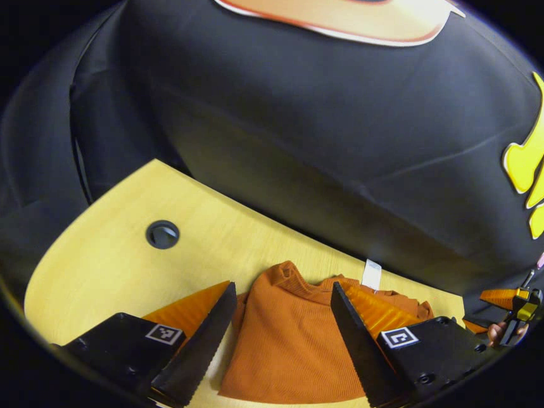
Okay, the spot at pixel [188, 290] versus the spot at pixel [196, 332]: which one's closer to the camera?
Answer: The spot at pixel [196, 332]
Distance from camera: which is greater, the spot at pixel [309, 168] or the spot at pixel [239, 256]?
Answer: The spot at pixel [239, 256]
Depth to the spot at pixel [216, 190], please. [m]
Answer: 0.370 m
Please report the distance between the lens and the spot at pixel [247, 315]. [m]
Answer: 0.233 m
